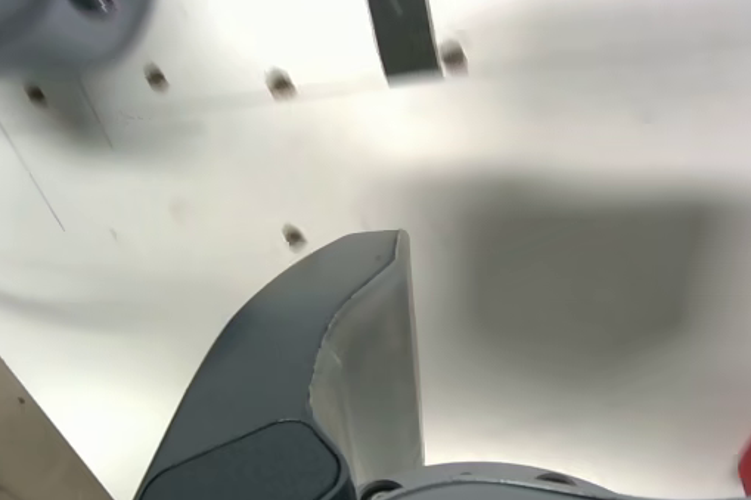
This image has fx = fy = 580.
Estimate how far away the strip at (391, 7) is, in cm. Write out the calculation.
True span ≈ 1.9 cm
Edges: (370, 11), (426, 1)
Span in pixels = √((426 − 370)² + (11 − 1)²) = 57 px
Depth = focal length × true span / span in pixels = 580 × 1.9 / 57 = 19.3 cm
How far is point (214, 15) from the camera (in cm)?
20.0
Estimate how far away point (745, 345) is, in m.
0.239
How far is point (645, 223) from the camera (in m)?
0.216
